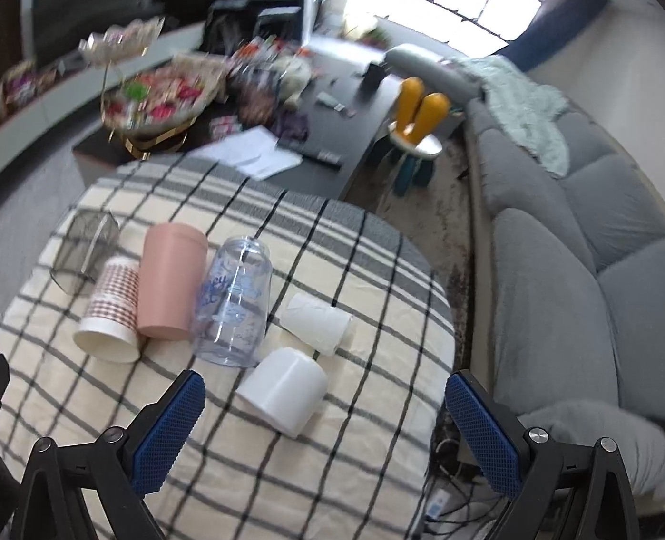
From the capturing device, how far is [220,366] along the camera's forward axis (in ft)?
0.890

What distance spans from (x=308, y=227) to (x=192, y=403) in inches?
12.71

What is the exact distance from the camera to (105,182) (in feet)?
1.136

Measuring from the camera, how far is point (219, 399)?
25.3 centimetres

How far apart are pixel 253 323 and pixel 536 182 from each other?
1307mm

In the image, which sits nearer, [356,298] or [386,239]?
[356,298]

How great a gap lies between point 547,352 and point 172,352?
2.329 feet

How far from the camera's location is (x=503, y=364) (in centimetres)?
57.0

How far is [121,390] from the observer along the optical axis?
0.223m

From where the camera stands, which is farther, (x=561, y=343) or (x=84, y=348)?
(x=561, y=343)

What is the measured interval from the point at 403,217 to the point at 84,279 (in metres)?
1.174

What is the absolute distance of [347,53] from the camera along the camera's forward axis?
2773 mm

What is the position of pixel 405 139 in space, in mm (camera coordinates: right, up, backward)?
(306, 550, -1118)

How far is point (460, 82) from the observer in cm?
168.6

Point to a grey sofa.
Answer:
(581,257)

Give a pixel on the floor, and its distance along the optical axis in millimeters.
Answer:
(458, 504), 605 millimeters

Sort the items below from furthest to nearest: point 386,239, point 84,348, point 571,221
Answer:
point 571,221
point 386,239
point 84,348

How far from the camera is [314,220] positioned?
40.4 cm

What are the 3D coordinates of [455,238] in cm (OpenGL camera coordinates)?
(57.1, 15.0, -127.2)
